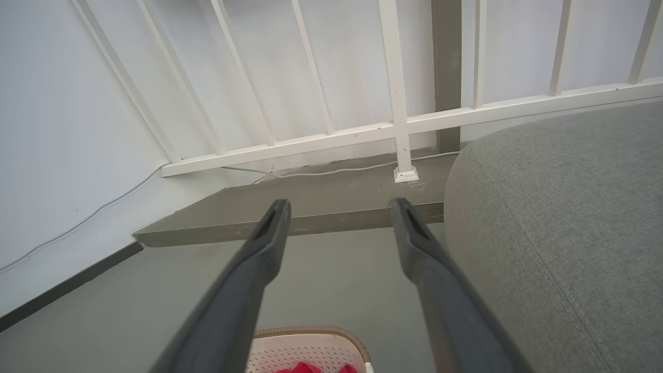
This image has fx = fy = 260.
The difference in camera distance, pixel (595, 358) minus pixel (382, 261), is -19.1 inches.
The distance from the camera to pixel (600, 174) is 9.4 inches.
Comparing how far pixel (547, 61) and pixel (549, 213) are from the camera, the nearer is pixel (549, 213).
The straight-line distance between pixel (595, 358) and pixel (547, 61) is 34.9 inches.
